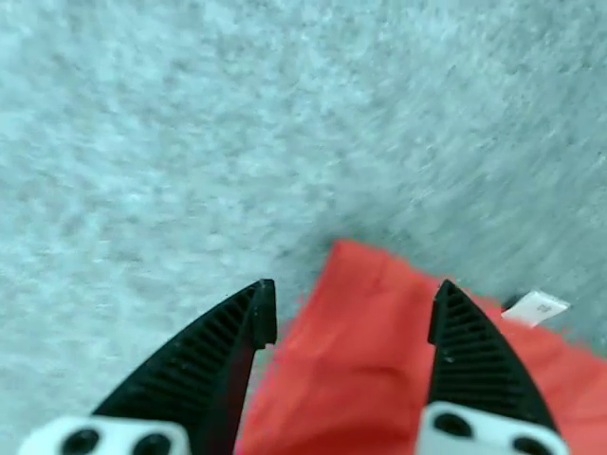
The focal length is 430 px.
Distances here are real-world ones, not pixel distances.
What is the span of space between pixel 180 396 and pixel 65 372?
10.2 centimetres

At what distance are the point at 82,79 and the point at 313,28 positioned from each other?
6.7 cm

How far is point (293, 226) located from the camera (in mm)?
143

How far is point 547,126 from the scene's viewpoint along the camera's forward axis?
0.445 feet

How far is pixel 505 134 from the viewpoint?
13.5cm

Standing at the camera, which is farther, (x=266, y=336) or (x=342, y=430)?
(x=342, y=430)

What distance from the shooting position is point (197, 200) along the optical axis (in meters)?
0.139

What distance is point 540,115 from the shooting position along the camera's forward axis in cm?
13.4

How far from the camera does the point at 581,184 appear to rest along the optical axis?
0.143 meters

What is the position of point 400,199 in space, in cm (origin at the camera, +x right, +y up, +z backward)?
(3.6, 0.7, -14.2)

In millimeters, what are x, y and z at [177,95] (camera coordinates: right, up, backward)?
(-33, 37, -127)

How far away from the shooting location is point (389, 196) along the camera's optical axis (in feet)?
0.463

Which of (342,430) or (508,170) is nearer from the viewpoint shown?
(508,170)

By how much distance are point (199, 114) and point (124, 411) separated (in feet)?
0.273

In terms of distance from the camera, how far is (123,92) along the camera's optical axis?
0.413 feet

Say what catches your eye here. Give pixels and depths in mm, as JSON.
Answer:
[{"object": "small white label", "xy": [536, 305], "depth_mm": 161}]

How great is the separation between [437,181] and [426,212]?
0.011 m
